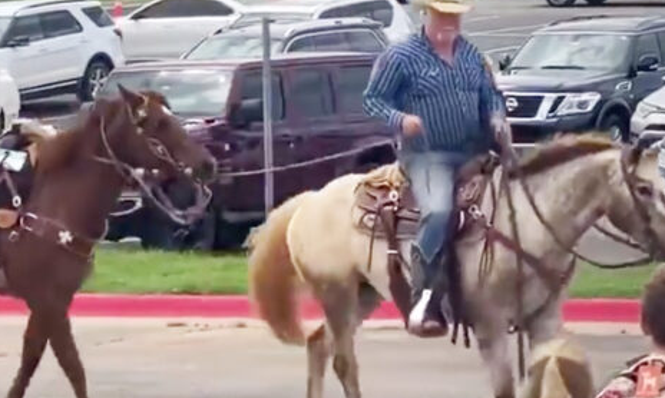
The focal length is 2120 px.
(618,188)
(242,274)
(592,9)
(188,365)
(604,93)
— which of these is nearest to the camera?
(618,188)

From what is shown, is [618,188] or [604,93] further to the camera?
[604,93]

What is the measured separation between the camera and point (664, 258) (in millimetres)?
9934

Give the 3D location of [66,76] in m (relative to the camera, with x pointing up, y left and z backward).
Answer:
(2.06, 4.48, -35.70)

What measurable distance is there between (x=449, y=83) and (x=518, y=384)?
1679mm

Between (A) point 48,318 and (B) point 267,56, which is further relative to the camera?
(B) point 267,56

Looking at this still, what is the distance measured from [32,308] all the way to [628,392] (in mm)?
6076

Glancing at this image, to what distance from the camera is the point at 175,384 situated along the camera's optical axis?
13361 millimetres

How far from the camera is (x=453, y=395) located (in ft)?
42.2

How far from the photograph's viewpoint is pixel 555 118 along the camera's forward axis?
87.3ft

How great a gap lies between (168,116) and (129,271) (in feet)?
22.4

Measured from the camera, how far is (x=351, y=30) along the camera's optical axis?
30754 mm

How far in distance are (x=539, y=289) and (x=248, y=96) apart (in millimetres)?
10732

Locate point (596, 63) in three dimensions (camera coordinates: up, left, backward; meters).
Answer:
(1.78, -3.47, -28.01)

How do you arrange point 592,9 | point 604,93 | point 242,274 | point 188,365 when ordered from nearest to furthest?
point 188,365, point 242,274, point 604,93, point 592,9

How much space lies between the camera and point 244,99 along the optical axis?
67.5ft

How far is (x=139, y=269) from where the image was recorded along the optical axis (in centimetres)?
1787

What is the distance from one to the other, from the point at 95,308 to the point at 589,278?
400 centimetres

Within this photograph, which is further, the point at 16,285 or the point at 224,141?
the point at 224,141

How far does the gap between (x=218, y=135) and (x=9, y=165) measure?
8.75 metres

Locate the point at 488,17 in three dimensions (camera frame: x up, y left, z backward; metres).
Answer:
(4.52, -3.88, -53.06)

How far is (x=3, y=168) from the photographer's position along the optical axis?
37.4 ft

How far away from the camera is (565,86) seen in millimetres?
27122
